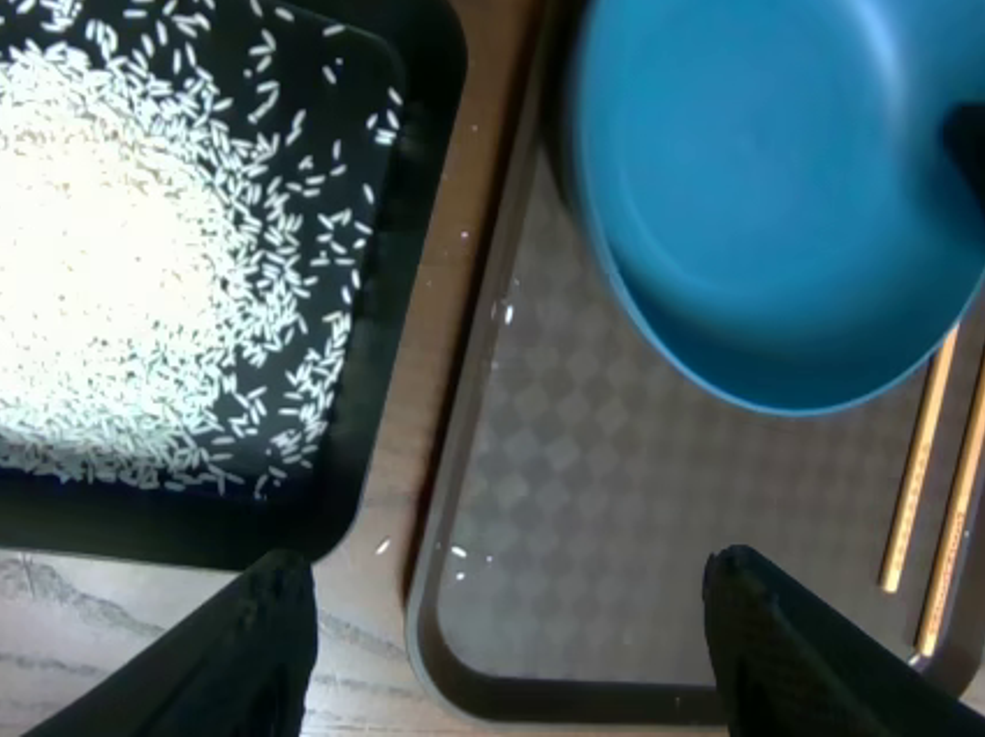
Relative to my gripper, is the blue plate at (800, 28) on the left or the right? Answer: Right.
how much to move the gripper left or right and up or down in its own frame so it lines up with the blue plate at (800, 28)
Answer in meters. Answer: 0.121 meters right and 0.045 meters up.
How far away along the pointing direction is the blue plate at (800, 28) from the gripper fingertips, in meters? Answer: About 0.256 meters.
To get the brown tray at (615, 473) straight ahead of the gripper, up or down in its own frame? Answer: Down.
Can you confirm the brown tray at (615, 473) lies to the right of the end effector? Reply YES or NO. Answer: YES.
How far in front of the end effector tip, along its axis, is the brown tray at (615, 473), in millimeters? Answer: About 176 millimeters.
